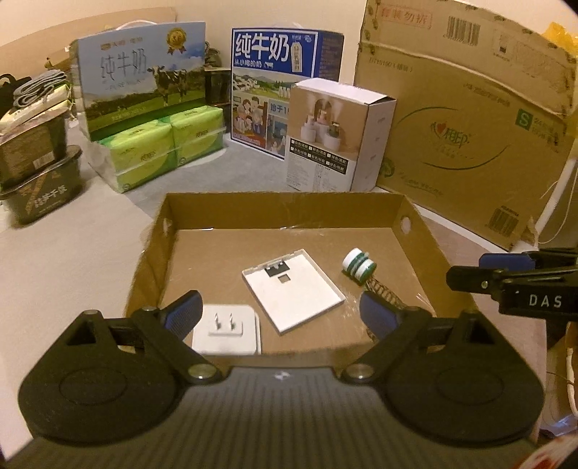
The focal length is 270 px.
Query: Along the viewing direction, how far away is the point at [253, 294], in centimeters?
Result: Approximately 29 centimeters
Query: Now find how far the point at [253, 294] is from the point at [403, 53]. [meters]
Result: Approximately 0.44 meters
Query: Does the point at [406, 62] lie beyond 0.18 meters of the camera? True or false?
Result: True
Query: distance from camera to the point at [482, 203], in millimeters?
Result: Approximately 383 millimeters
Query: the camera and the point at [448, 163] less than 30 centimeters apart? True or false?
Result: False
